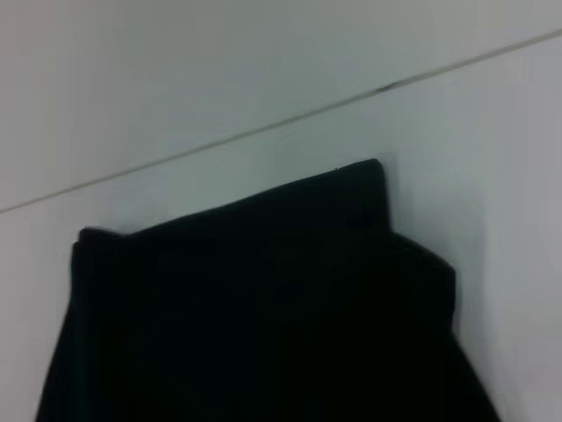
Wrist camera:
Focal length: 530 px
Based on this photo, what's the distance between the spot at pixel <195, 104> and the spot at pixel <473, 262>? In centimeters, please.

roughly 24.6cm

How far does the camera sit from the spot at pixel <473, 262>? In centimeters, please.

Roughly 25.3cm from the viewpoint.

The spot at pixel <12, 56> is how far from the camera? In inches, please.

About 24.6in from the camera.

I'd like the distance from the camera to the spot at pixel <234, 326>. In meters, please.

Approximately 0.308m.

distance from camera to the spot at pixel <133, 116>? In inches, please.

The spot at pixel <133, 116> sits about 17.6in away.

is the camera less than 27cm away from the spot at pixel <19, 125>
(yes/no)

No

